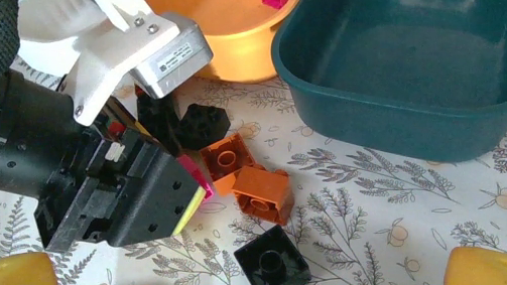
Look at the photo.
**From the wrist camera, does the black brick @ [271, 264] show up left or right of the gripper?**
right

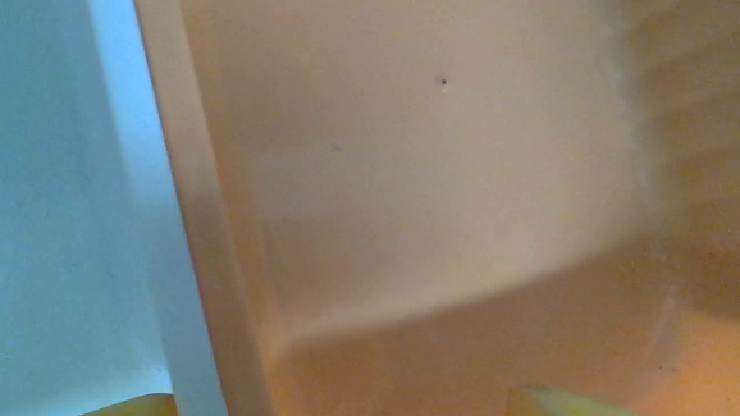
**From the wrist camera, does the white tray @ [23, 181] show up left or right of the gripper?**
left

